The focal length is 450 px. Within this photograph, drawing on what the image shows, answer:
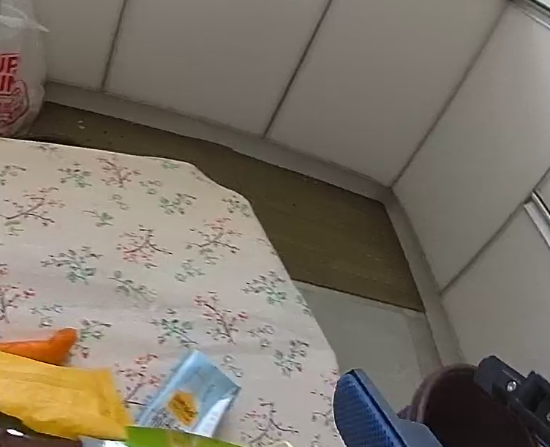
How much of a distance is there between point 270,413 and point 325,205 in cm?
85.1

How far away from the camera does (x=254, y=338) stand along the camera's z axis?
0.426m

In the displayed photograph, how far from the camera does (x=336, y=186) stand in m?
1.285

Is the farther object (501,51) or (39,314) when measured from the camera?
(501,51)

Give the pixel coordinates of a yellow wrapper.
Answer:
(42, 388)

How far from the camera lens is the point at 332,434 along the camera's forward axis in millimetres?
389

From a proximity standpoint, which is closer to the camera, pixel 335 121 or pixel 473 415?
pixel 473 415

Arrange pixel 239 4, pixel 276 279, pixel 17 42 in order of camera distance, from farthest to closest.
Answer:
pixel 239 4 → pixel 17 42 → pixel 276 279

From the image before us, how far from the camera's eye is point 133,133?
3.408 ft

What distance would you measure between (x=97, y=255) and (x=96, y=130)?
0.678 metres

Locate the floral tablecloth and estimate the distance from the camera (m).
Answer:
[28,213], 0.404 m

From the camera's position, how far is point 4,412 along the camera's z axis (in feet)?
0.715

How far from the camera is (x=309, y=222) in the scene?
1.096 m

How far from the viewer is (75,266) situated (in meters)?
0.387

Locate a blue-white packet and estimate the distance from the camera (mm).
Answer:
[189, 403], 316 mm

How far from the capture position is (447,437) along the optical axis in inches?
22.15

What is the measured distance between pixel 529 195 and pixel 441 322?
1.177ft

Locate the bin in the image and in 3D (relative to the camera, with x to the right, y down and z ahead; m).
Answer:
[452,403], at (0.248, 0.227, 0.535)

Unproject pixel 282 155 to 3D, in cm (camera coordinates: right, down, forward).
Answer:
(2.3, -17.8, 118.2)

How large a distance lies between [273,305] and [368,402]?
0.373 meters

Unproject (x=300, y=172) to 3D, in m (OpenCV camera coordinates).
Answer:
(0.071, -0.138, 1.226)
